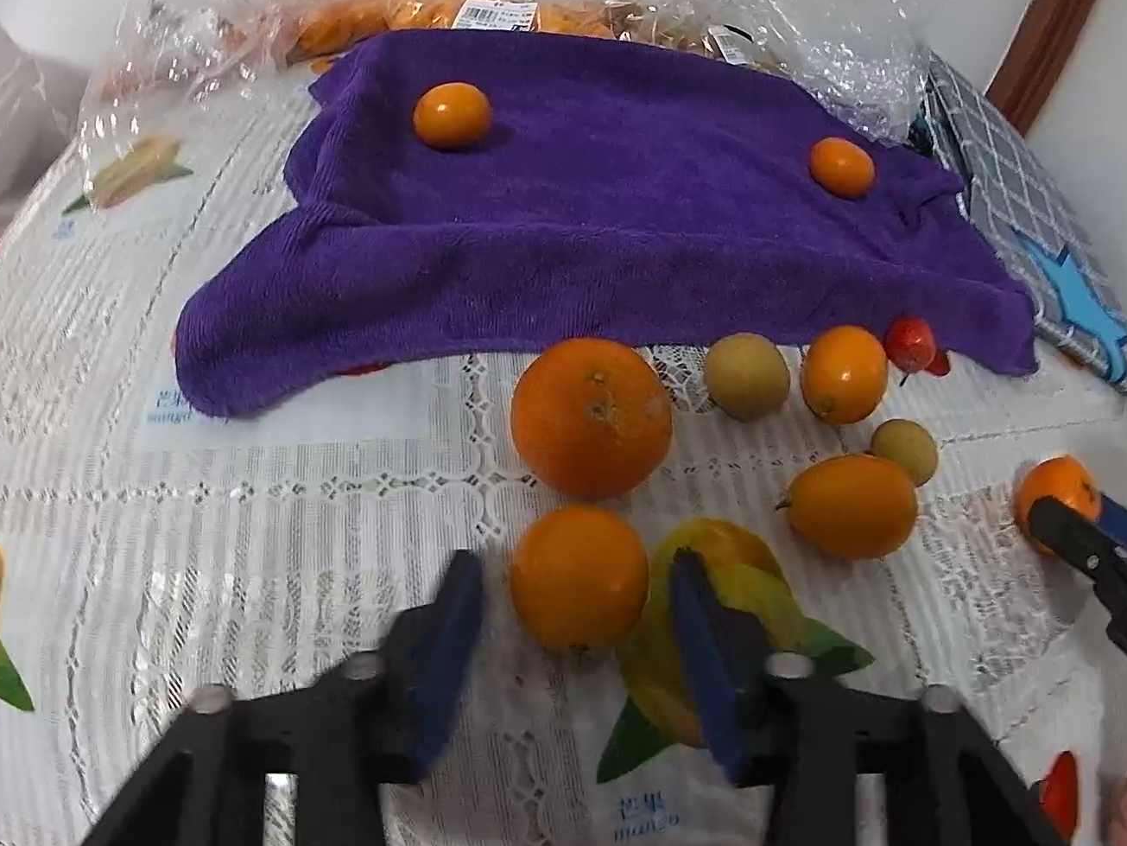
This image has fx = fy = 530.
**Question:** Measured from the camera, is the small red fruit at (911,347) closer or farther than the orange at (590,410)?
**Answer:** Farther

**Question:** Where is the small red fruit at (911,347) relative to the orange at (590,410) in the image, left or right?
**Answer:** Right

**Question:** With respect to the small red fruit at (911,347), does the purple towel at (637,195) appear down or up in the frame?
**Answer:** Up

